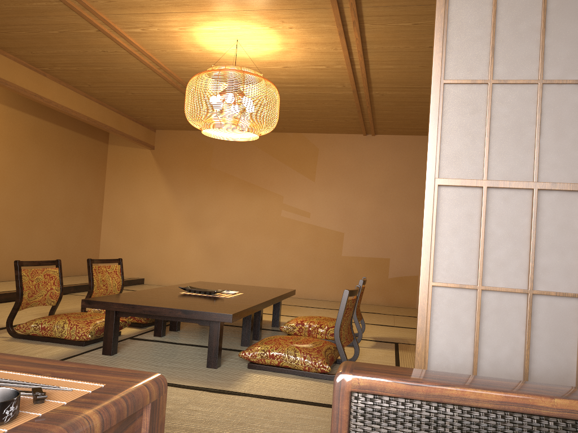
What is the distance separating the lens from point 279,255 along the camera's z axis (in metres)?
7.59

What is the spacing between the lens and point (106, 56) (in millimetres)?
4873

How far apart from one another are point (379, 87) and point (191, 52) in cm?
195

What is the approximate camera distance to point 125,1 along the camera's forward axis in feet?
12.2

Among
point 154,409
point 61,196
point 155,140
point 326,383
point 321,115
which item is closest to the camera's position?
point 154,409

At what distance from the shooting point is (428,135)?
145 cm

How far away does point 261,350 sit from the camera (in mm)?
3080

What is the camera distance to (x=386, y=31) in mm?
3907

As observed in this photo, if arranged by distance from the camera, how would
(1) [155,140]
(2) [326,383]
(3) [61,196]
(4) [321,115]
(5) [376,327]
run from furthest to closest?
(1) [155,140] → (3) [61,196] → (4) [321,115] → (5) [376,327] → (2) [326,383]

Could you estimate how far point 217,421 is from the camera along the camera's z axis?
217 centimetres

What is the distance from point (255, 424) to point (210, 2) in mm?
2911

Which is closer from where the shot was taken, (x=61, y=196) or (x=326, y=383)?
(x=326, y=383)

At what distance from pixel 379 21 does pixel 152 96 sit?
3405 millimetres

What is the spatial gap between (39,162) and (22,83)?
1.72 m

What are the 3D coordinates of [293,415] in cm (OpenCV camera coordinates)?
(2, 88, 231)

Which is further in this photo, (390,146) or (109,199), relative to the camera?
(109,199)

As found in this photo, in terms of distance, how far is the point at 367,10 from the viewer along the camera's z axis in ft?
11.8

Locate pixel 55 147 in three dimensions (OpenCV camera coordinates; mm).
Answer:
(-3266, -1097, 6986)

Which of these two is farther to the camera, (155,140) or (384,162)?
(155,140)

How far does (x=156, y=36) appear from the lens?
4305mm

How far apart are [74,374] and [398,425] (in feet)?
2.18

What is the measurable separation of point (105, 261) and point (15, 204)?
2.49m

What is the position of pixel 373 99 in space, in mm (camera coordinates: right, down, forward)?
(964, -1443, 5679)
